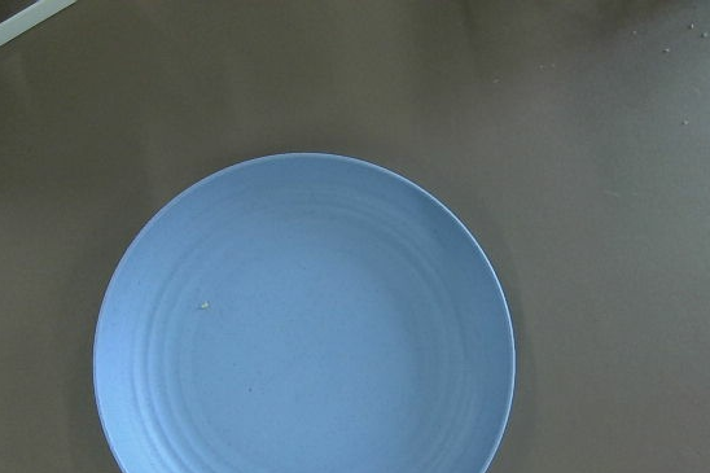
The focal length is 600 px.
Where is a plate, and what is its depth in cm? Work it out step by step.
Pixel: (306, 362)
Endpoints: (93, 364), (515, 364)
Size in the image = 515 - 93 = 422 px
Real size ~ 22.9 cm
Distance = focal length * real size / size in the image = 600 * 22.9 / 422 = 32.6 cm
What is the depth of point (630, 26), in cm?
38.6
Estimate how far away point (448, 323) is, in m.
0.352
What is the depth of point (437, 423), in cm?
34.7
